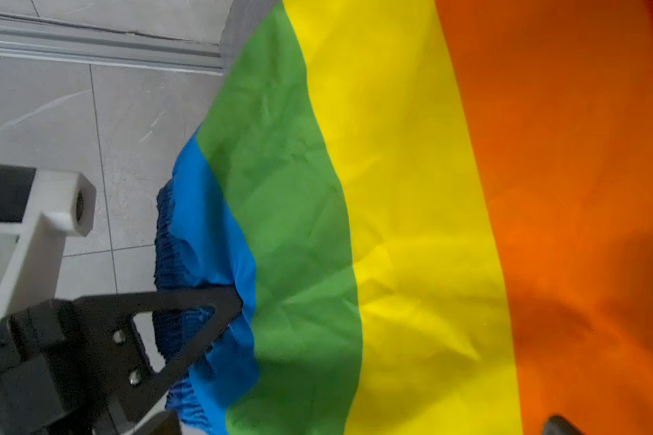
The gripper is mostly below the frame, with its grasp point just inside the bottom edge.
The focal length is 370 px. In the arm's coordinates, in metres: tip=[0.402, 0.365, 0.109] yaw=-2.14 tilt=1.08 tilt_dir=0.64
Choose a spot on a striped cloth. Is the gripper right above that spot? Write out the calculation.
Striped cloth: at (540, 168)
Going straight down, the gripper lands at: (531, 356)
Offset right in the image ≈ -0.004 m
Offset up in the image ≈ 0.062 m
Image right, in the arm's axes = (cos(yaw), sin(yaw)) = (cos(-2.14), sin(-2.14)) = (-0.539, -0.842)
Image up, in the arm's axes = (-sin(yaw), cos(yaw)) = (0.842, -0.539)
Move = offset right × image right + offset up × image up = -0.004 × (-0.539, -0.842) + 0.062 × (0.842, -0.539) = (0.054, -0.030) m
Goal = tip + move = (0.402, 0.365) + (0.054, -0.030) = (0.456, 0.335) m
Length of the move = √(0.054² + (-0.030)²) = 0.062 m
Lined up (within 0.02 m)? 0.062 ≥ 0.02, so no
